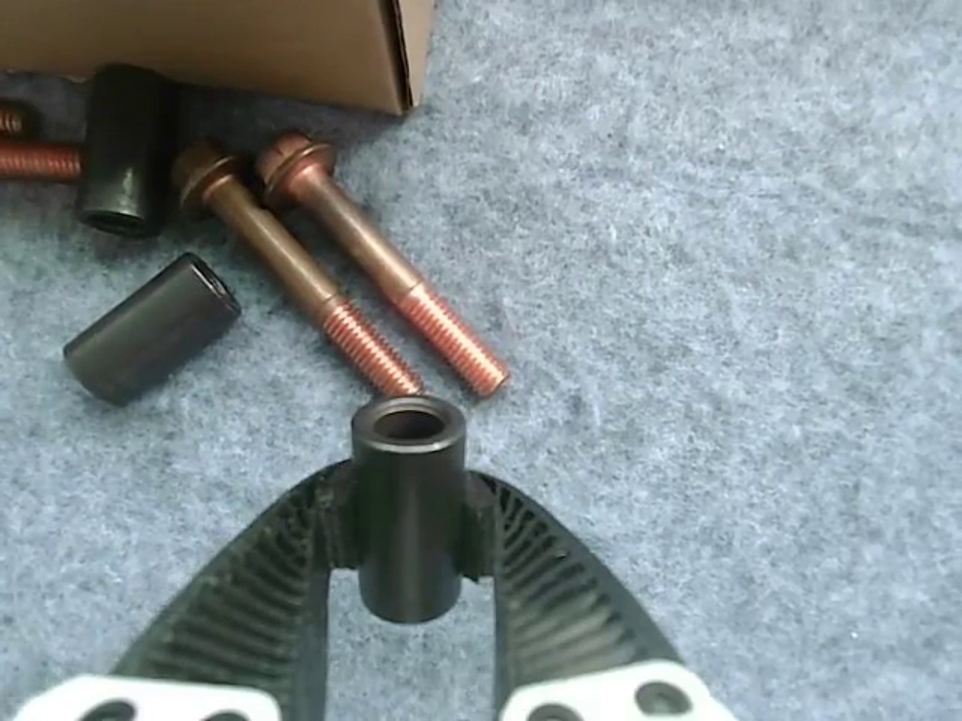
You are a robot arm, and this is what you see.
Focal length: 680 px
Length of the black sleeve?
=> Around 3.8 centimetres, longest side.
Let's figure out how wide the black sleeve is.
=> Just about 1.7 centimetres.
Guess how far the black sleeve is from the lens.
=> It's 10.5 centimetres away.
